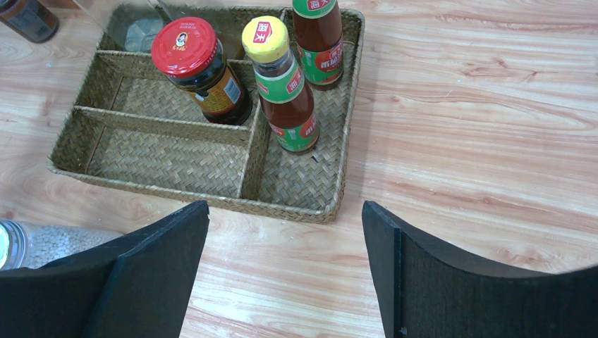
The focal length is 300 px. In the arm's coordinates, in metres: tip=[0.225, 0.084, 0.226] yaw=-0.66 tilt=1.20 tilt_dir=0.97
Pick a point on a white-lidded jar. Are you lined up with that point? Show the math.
White-lidded jar: pixel (34, 244)
Where the gripper would land, going straight down: (316, 243)
Gap right in the image ~ -0.236 m
Gap up in the image ~ -0.010 m
Image right, in the arm's axes = (cos(yaw), sin(yaw)) = (cos(-0.66), sin(-0.66)) = (0.790, -0.613)
Image up, in the arm's axes = (-sin(yaw), cos(yaw)) = (0.613, 0.790)
Move = gap right * image right + gap up * image up = -0.236 * (0.790, -0.613) + (-0.010) * (0.613, 0.790) = (-0.193, 0.137) m
Target = tip + move = (0.225, 0.084) + (-0.193, 0.137) = (0.032, 0.221) m
Distance to move = sqrt((-0.193)**2 + 0.137**2) = 0.237 m
Lined up (within 0.02 m)? 0.237 >= 0.02, so no
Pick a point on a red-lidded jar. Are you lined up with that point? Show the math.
Red-lidded jar: pixel (187, 52)
Where the gripper would land, going straight down: (316, 243)
Gap right in the image ~ -0.108 m
Gap up in the image ~ 0.163 m
Image right, in the arm's axes = (cos(yaw), sin(yaw)) = (cos(-0.66), sin(-0.66)) = (0.790, -0.613)
Image up, in the arm's axes = (-sin(yaw), cos(yaw)) = (0.613, 0.790)
Move = gap right * image right + gap up * image up = -0.108 * (0.790, -0.613) + 0.163 * (0.613, 0.790) = (0.015, 0.195) m
Target = tip + move = (0.225, 0.084) + (0.015, 0.195) = (0.240, 0.279) m
Distance to move = sqrt(0.015**2 + 0.195**2) = 0.196 m
Lined up (within 0.02 m)? 0.196 >= 0.02, so no
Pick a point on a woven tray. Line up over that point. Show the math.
Woven tray: pixel (139, 144)
Where the gripper would land, going straight down: (316, 243)
Gap right in the image ~ -0.244 m
Gap up in the image ~ 0.136 m
Image right, in the arm's axes = (cos(yaw), sin(yaw)) = (cos(-0.66), sin(-0.66)) = (0.790, -0.613)
Image up, in the arm's axes = (-sin(yaw), cos(yaw)) = (0.613, 0.790)
Move = gap right * image right + gap up * image up = -0.244 * (0.790, -0.613) + 0.136 * (0.613, 0.790) = (-0.109, 0.257) m
Target = tip + move = (0.225, 0.084) + (-0.109, 0.257) = (0.116, 0.341) m
Distance to move = sqrt((-0.109)**2 + 0.257**2) = 0.279 m
Lined up already (within 0.02 m)? 0.279 >= 0.02, so no
